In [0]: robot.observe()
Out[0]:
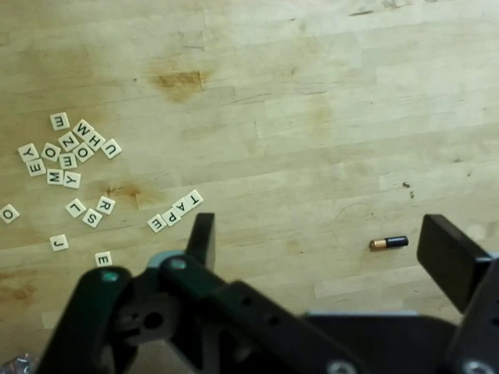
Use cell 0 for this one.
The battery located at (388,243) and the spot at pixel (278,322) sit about 48.2 centimetres from each other.
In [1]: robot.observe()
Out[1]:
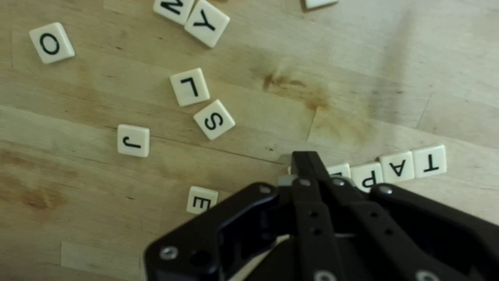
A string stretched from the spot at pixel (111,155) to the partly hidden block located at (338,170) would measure 14.6 centimetres.
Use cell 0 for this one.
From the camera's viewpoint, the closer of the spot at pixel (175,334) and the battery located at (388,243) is the spot at pixel (175,334).
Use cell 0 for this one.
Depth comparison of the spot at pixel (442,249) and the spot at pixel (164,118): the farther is the spot at pixel (164,118).
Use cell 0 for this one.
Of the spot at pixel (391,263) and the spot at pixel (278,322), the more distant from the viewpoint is the spot at pixel (391,263).
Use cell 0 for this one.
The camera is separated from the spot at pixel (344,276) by 53.8 centimetres.
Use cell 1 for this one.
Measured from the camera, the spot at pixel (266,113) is 17.3 centimetres away.
